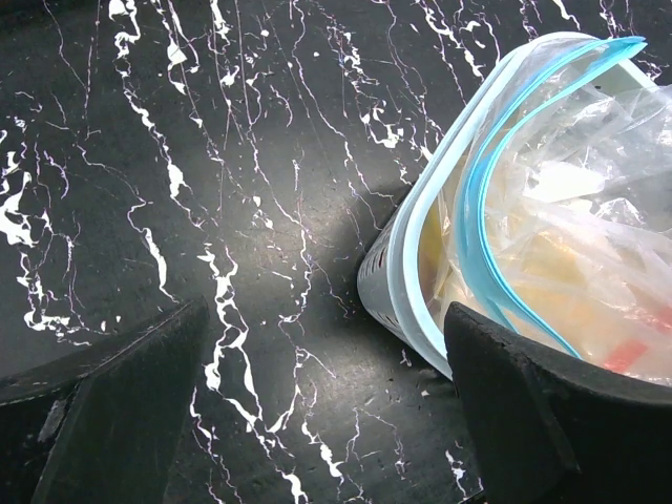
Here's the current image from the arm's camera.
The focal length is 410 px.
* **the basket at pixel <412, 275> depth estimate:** 18.3cm
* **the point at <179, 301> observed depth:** 32.6cm
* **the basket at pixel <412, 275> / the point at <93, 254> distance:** 25.8cm
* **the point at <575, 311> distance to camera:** 22.5cm
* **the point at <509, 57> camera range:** 20.6cm
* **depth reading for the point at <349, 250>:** 35.5cm
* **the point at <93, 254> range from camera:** 31.8cm
